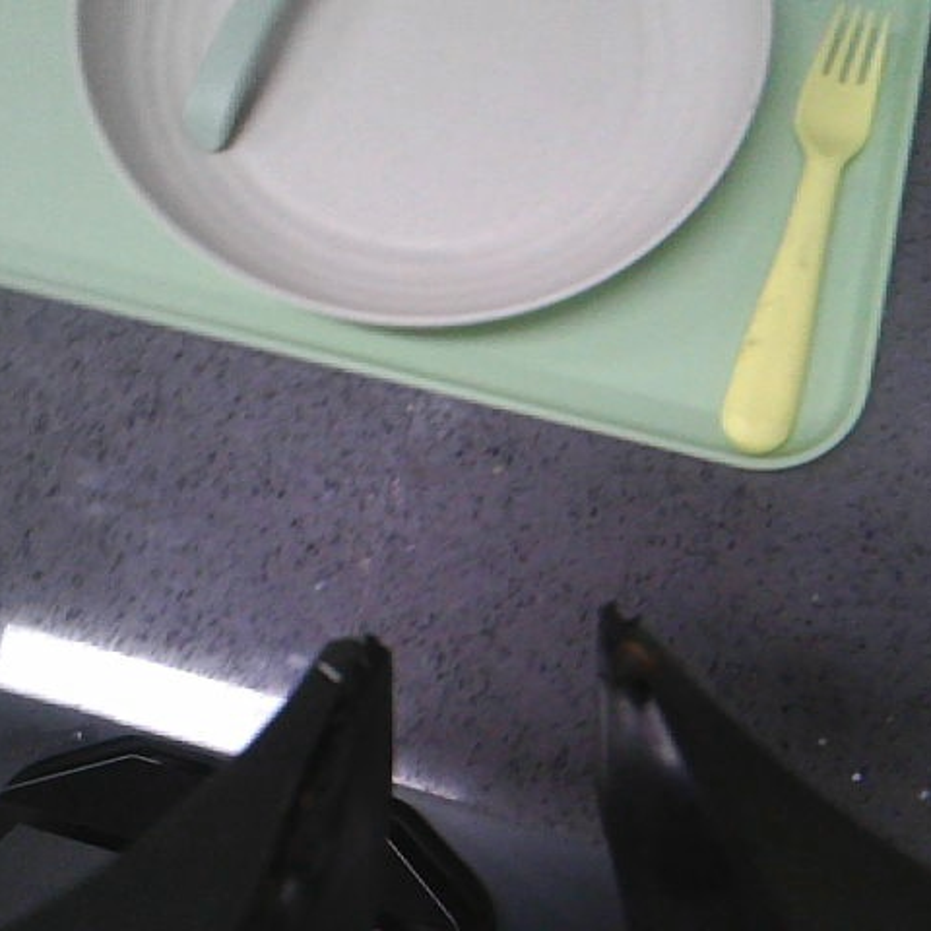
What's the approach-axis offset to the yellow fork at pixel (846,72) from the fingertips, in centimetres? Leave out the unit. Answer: 26.1
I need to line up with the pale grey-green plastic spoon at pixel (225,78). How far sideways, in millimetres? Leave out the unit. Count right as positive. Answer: -89
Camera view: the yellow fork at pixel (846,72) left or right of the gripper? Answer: right
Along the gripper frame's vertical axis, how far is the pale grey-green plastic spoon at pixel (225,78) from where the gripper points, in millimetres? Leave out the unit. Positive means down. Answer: -72
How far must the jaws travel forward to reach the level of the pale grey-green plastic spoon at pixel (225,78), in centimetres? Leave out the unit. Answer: 25.2
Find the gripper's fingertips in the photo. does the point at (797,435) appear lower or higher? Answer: higher
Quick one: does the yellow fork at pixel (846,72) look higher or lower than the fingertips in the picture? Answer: higher
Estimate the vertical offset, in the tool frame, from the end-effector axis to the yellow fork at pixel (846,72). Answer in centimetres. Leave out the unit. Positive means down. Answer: -7.4
